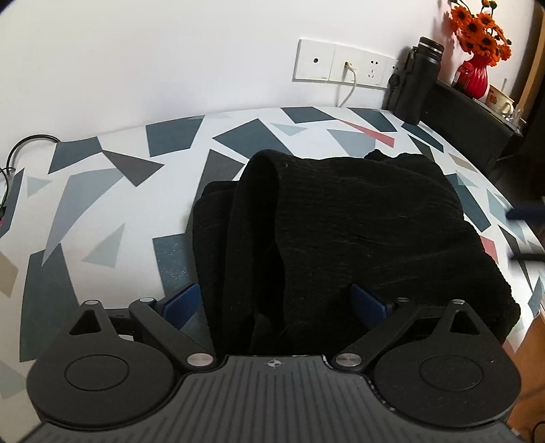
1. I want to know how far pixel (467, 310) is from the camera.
7.6 cm, roughly.
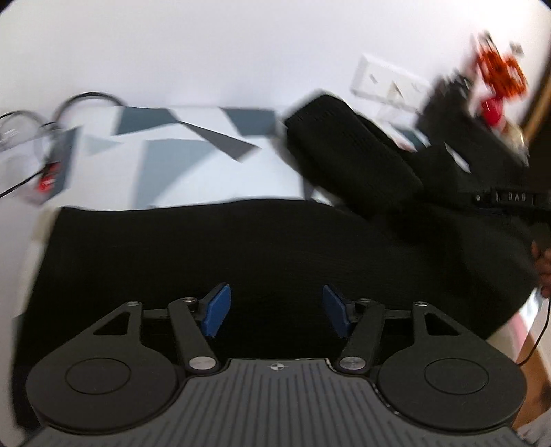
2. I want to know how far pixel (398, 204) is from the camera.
27.6 cm, roughly.
